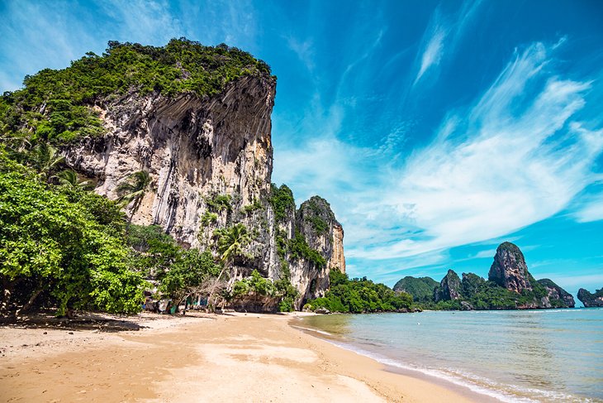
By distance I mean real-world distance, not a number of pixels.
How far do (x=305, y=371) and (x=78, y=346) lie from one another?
658cm

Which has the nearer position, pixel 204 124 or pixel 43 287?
pixel 43 287

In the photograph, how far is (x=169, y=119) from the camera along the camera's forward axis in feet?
134

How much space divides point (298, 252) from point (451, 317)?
3994 cm

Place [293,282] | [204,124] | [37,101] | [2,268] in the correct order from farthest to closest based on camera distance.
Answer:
[293,282] > [204,124] > [37,101] > [2,268]

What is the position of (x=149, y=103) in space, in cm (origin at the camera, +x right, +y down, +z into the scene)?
(-1957, -1262, 3769)

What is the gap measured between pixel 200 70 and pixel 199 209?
22.6 m

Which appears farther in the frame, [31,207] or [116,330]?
[116,330]

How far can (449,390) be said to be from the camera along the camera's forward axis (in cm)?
866

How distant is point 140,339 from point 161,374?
568 cm

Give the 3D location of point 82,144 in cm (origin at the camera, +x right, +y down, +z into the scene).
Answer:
(-2416, -628, 3234)

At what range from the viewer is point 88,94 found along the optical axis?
116ft

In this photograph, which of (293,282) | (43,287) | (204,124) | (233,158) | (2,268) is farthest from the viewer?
(293,282)

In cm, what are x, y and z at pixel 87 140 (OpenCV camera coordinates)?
(-2389, -681, 3272)

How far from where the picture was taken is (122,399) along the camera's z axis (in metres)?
4.87

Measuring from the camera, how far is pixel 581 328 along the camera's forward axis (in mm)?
30672

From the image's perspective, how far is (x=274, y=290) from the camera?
52.1 metres

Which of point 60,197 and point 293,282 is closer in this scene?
point 60,197

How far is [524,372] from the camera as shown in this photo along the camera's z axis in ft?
37.0

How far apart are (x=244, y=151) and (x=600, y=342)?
51427 mm

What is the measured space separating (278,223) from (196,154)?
33.5 m

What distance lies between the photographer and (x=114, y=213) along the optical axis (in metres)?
24.2

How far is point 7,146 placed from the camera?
85.0ft
